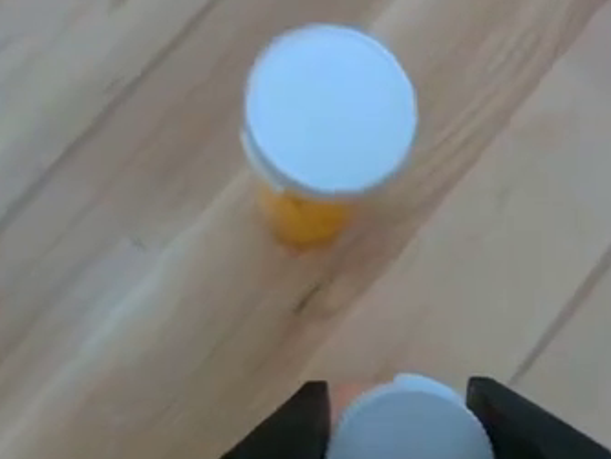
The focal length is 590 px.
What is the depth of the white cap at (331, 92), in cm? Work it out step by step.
True size ≈ 2.6 cm
Endpoints: (327, 196), (335, 26)
Apparent size = √((335 − 327)² + (196 − 26)²) = 170 px
Depth = focal length × true size / apparent size = 590 × 2.6 / 170 = 9.0 cm
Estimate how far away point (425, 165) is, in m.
0.153
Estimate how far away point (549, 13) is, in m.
0.162
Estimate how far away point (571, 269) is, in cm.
15.7
